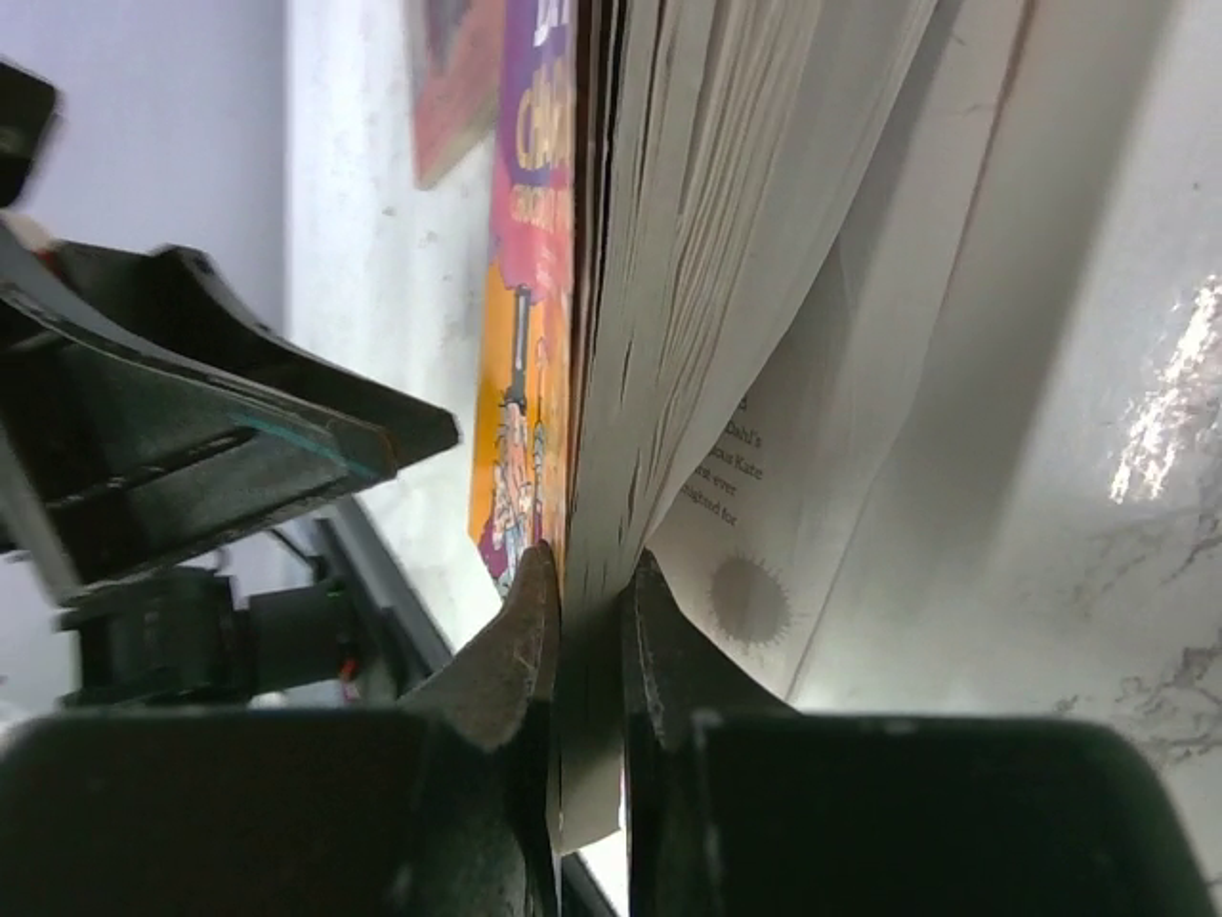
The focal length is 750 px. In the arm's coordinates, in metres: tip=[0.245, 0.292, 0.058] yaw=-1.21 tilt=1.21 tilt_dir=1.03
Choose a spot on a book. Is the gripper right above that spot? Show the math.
Book: at (451, 33)
Spot straight below the gripper: (773, 544)
Gap right in the image ≈ -0.174 m
Gap up in the image ≈ 0.191 m
Image right, in the arm's axes = (cos(yaw), sin(yaw)) = (cos(-1.21), sin(-1.21)) = (0.353, -0.936)
Image up, in the arm's axes = (-sin(yaw), cos(yaw)) = (0.936, 0.353)
Move = gap right · image right + gap up · image up = -0.174 · (0.353, -0.936) + 0.191 · (0.936, 0.353) = (0.117, 0.230) m
Goal = tip + move = (0.245, 0.292) + (0.117, 0.230) = (0.362, 0.522) m
Length of the move = √(0.117² + 0.230²) = 0.258 m
Lined up (within 0.02 m)? 0.258 ≥ 0.02, so no
